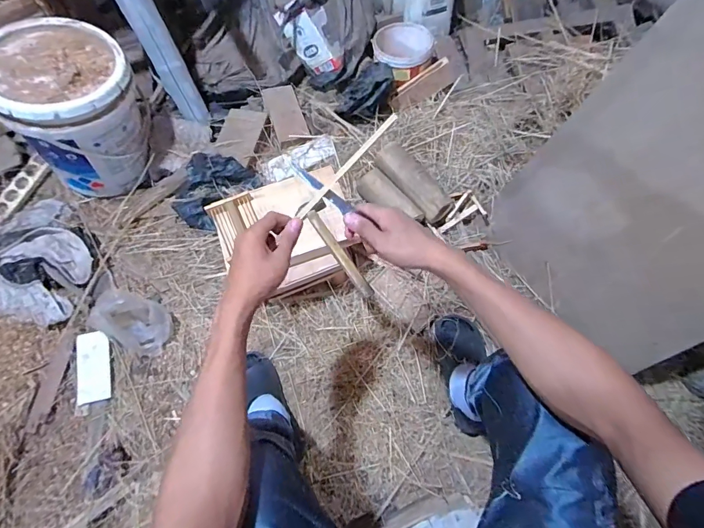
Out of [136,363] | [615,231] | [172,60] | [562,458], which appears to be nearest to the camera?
[562,458]

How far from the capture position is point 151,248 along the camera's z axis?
100.9 centimetres

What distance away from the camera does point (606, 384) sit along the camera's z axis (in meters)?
0.358

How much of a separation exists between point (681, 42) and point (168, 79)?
44.96 inches

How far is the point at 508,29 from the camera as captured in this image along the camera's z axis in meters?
1.228

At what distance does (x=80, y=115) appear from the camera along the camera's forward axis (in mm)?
846

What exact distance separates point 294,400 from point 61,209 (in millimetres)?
782

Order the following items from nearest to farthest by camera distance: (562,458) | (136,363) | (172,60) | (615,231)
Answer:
(562,458) → (615,231) → (136,363) → (172,60)

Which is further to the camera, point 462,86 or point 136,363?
point 462,86

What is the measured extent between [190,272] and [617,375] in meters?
0.917

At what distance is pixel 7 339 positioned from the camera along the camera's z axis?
35.08 inches

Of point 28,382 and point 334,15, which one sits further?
point 334,15

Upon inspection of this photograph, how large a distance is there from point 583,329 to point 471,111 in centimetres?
64.8

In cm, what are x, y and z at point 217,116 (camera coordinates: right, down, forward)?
(-41.3, -45.3, 119.4)

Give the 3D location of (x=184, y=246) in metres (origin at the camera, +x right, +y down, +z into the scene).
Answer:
(-0.438, -0.045, 1.018)

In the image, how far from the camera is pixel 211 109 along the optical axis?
3.947 feet

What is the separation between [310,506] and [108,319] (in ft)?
2.081

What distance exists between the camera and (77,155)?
932 millimetres

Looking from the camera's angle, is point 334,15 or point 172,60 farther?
point 334,15

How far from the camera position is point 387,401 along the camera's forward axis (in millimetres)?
838

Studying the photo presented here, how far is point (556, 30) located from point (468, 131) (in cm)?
53.3

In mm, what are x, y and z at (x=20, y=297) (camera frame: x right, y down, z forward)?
(-768, 77, 903)

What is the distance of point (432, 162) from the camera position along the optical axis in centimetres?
109.9
